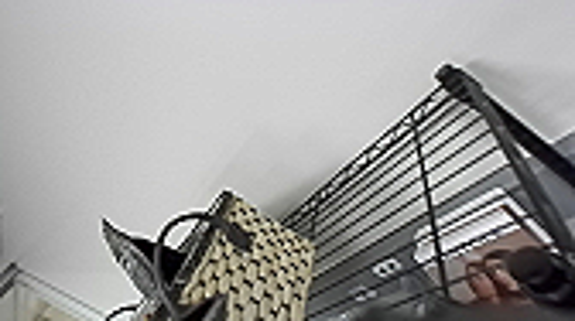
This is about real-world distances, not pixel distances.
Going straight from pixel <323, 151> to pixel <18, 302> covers 213.9 cm.
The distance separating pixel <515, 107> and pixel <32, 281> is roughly 192.9 cm.
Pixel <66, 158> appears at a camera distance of 82.3 cm.
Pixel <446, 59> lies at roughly 43.5 cm from the camera.
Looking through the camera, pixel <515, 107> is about 45.0 cm away.
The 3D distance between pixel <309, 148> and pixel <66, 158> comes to 68.6 cm.
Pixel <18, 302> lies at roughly 173.1 cm from the camera.
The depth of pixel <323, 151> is 60.1 cm.
